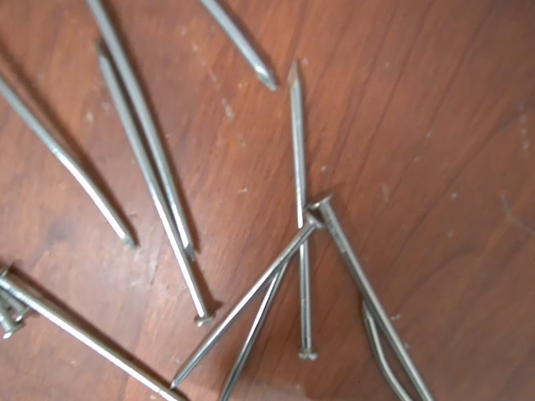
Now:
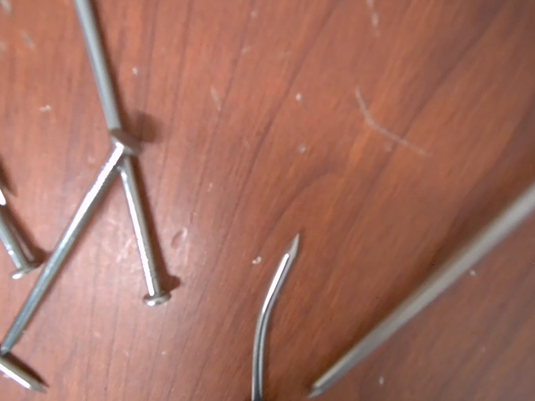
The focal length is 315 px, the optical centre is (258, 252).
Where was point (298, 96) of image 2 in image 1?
[454, 195]
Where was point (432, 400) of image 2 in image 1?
out of view
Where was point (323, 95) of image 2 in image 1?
[474, 195]
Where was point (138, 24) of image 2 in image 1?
[334, 136]
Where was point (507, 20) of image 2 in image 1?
out of view
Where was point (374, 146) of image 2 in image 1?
[510, 235]
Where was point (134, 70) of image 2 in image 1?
[323, 168]
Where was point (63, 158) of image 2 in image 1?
[250, 228]
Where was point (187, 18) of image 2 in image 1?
[375, 134]
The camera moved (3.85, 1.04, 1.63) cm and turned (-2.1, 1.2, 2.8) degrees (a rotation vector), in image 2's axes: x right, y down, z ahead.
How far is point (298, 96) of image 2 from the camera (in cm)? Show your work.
In image 1: (454, 195)
Lens distortion: small, but non-square pixels can throw off triangulation
Estimated depth ≈ 6.3 cm
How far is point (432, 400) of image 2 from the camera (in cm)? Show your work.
In image 1: out of view, so can't triangulate
Estimated depth ≈ 8.8 cm
